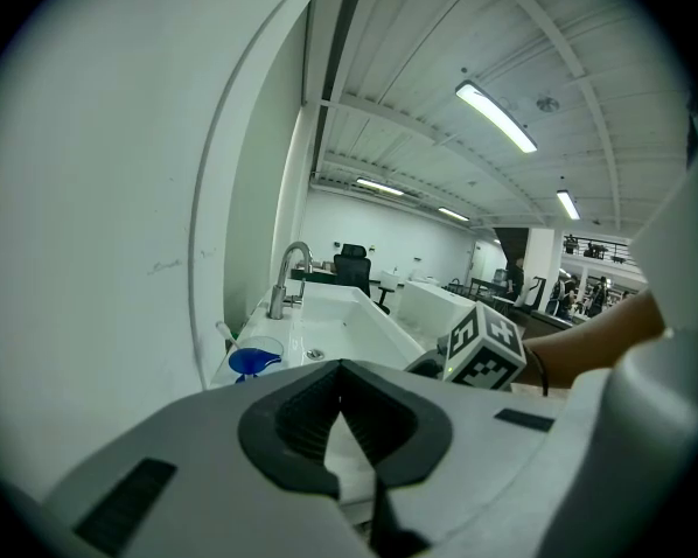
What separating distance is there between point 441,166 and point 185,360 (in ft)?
12.45

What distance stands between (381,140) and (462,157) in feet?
4.17

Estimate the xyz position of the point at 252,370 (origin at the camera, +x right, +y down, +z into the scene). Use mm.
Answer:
(-84, 82, 133)

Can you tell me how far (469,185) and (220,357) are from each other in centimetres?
435.8

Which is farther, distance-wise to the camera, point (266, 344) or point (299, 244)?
point (299, 244)

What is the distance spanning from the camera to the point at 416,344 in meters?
0.53

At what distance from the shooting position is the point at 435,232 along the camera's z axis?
4.25m

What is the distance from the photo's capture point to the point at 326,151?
294.8 cm

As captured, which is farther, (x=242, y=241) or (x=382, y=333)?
(x=242, y=241)

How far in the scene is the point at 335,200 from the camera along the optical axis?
150.47 inches

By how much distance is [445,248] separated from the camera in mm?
4346

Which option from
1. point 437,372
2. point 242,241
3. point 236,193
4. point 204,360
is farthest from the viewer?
point 242,241

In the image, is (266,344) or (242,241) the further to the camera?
(242,241)

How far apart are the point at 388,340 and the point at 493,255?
5.56m

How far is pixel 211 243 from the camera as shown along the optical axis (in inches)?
7.46

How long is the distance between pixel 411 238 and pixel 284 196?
3.44 m

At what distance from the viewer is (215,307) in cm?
21.9

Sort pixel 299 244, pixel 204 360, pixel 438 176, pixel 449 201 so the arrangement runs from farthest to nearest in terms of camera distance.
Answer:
pixel 449 201 > pixel 438 176 > pixel 299 244 > pixel 204 360

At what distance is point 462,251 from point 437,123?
3.61 metres

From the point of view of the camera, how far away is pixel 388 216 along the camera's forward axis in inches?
158.79

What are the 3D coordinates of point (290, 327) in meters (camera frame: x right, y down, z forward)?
(-0.177, 0.147, 0.504)

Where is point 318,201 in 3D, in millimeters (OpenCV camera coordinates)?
(-698, -1778, 3781)

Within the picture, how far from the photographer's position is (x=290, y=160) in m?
1.49
